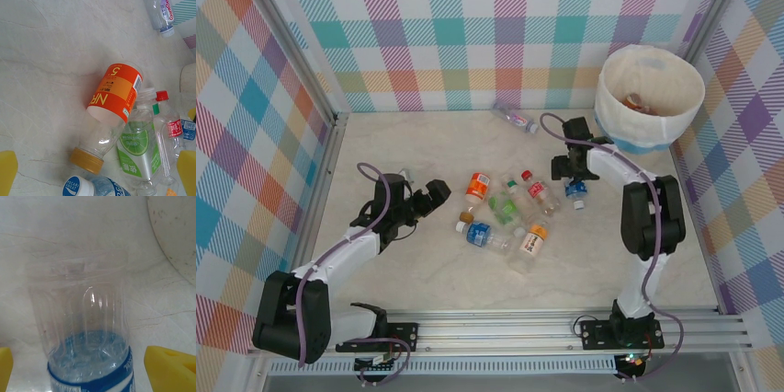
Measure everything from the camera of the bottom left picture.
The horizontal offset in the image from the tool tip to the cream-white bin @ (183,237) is 0.08 m right.
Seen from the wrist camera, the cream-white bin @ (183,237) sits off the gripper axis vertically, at 0.06 m up.
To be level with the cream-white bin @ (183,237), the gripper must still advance 0.06 m.
